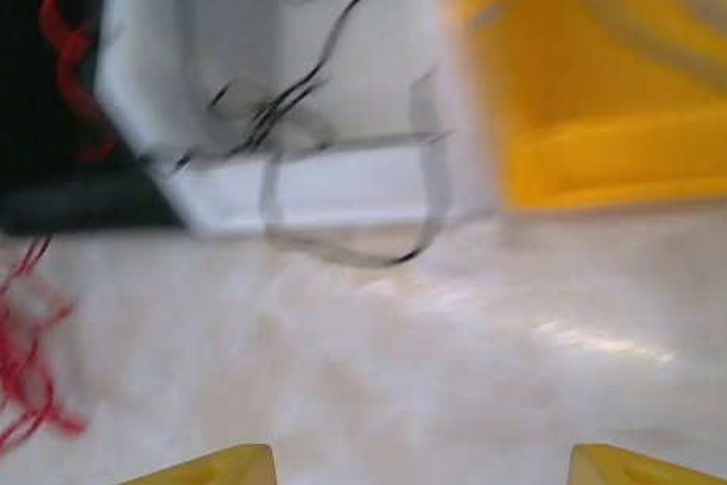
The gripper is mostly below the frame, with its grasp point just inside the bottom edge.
jaw alignment to the yellow bin located at (x=704, y=156) = 2.9 inches to the right and 0.9 inches up
the yellow bin located at (x=704, y=156) forward distance from tips along the approach axis = 3.3 inches
Euclidean distance to the white bin located at (x=325, y=192) from fingertips = 5.0 inches
